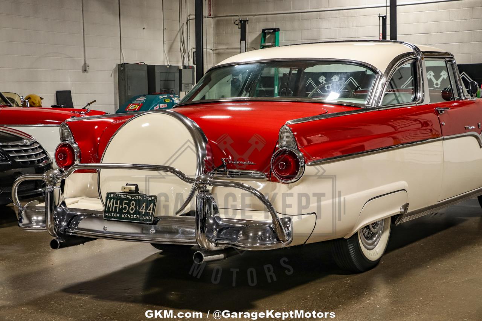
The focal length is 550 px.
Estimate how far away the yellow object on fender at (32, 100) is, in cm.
1021.9
